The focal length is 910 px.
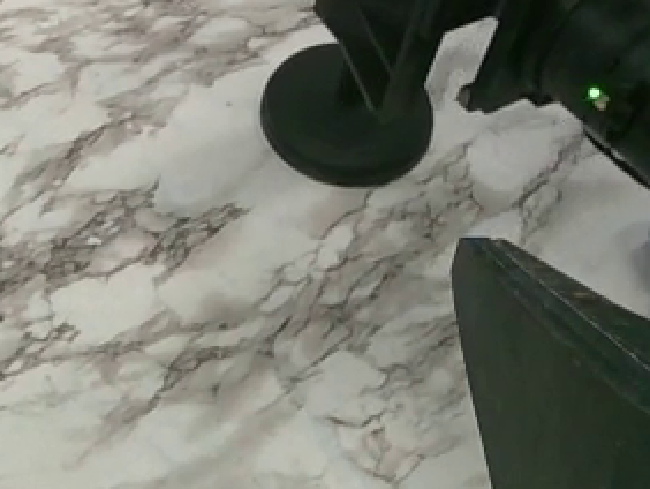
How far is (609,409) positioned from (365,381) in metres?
0.394

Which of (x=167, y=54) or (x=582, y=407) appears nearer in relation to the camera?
(x=582, y=407)

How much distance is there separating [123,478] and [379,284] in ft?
0.572

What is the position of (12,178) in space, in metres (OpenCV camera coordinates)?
(-0.186, -0.039, 0.523)

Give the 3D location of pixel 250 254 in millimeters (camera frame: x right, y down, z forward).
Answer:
(-43, 5, 517)

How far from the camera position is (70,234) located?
20.00 inches

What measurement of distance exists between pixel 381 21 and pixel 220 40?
0.230m

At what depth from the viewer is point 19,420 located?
17.64 inches

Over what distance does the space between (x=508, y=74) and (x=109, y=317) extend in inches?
9.63

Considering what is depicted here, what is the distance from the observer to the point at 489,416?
0.450 ft

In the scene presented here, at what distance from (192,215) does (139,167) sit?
48 millimetres

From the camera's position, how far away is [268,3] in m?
0.629

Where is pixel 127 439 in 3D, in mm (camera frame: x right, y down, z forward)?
(-98, 96, 451)

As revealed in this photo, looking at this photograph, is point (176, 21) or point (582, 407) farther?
point (176, 21)

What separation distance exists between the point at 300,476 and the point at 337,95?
0.760 feet

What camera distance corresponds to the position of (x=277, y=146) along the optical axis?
1.814 feet

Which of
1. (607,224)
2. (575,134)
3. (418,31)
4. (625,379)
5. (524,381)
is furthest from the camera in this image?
(575,134)

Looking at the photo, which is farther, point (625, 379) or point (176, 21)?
point (176, 21)

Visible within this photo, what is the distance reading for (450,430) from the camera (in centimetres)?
47.9

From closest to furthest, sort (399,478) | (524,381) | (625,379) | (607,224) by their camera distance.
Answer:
(625,379)
(524,381)
(399,478)
(607,224)

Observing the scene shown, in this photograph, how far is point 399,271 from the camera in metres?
0.525

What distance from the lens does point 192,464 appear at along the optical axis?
450 millimetres

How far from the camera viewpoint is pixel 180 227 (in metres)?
0.521
